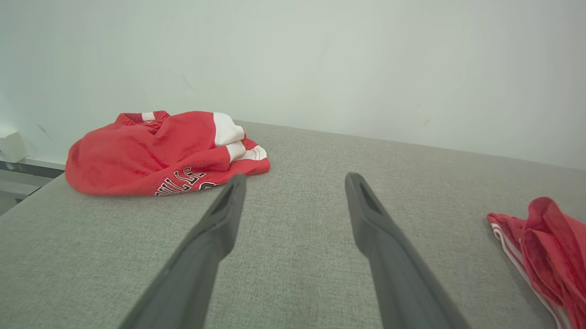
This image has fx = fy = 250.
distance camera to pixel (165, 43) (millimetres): 559
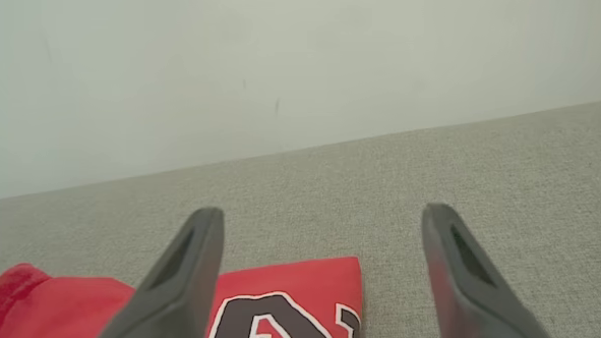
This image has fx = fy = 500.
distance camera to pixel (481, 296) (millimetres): 83
